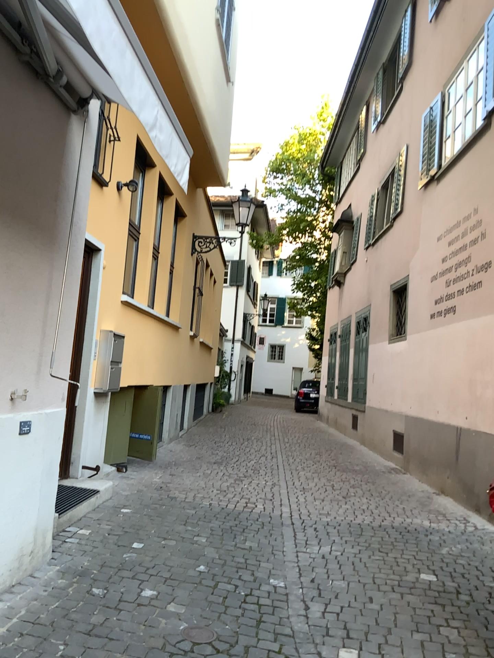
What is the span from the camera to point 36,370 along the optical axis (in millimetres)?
3223

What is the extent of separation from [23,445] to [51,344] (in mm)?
622

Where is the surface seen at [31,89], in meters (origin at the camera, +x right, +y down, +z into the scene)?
(-1.15, -1.24, 2.93)

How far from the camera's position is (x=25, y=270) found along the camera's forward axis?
3062 millimetres

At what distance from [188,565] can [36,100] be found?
308cm

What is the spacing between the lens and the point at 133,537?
411 cm

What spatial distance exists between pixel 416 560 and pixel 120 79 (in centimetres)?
396

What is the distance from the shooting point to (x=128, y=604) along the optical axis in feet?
10.1

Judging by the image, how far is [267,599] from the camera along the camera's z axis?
134 inches

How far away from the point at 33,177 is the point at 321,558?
336 centimetres

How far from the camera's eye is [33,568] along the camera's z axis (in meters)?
3.29

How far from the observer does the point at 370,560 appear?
4.22 metres

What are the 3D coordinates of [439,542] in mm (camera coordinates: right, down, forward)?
(1650, 1877, 4652)

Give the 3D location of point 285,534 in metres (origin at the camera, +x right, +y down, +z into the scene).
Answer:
(0.33, 1.80, 4.61)

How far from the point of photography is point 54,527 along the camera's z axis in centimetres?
396

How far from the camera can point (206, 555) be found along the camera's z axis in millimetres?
3984
